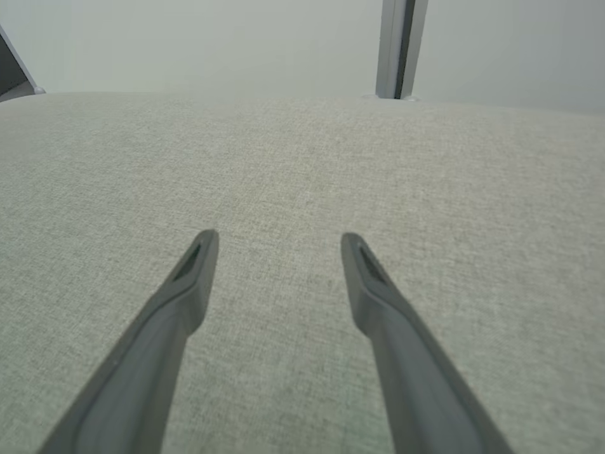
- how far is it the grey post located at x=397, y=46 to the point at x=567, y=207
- 45.2cm
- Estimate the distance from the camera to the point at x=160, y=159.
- 23.6cm
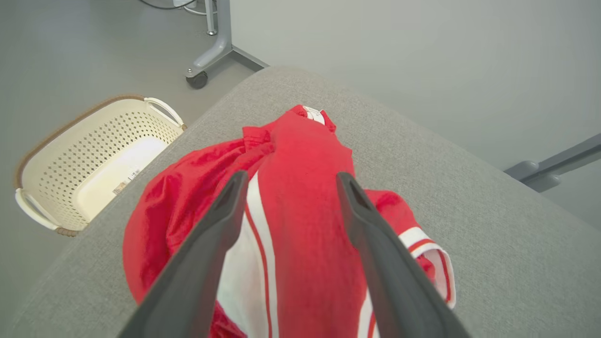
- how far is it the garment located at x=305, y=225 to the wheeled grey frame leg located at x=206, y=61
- 80.7cm
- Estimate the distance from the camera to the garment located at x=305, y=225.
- 13.6cm
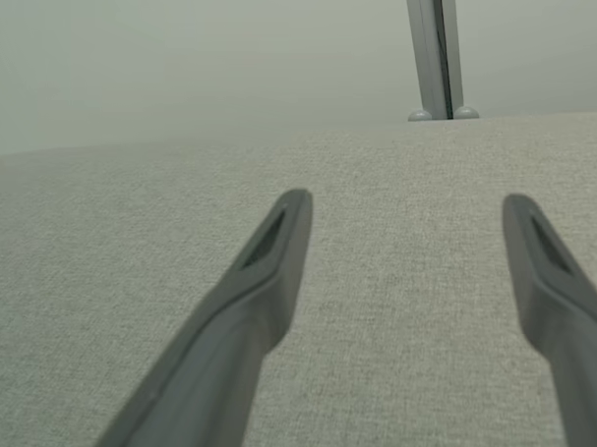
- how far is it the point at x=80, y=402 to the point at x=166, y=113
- 69.5cm
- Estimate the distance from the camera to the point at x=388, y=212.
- 30.4cm
